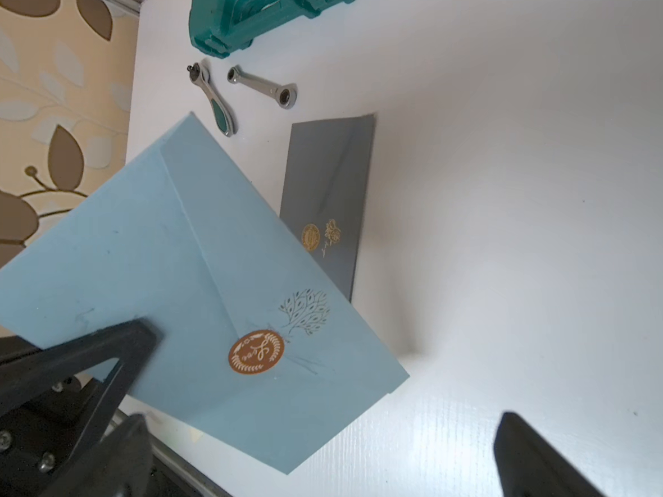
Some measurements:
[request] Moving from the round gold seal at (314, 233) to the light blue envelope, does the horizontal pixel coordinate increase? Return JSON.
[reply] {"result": "no"}
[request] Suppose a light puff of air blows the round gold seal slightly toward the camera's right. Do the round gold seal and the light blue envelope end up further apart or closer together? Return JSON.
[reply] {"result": "further apart"}
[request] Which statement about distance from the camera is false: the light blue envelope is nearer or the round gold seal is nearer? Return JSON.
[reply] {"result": "the round gold seal is nearer"}
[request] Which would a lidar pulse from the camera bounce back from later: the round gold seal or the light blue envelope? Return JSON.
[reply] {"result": "the round gold seal"}
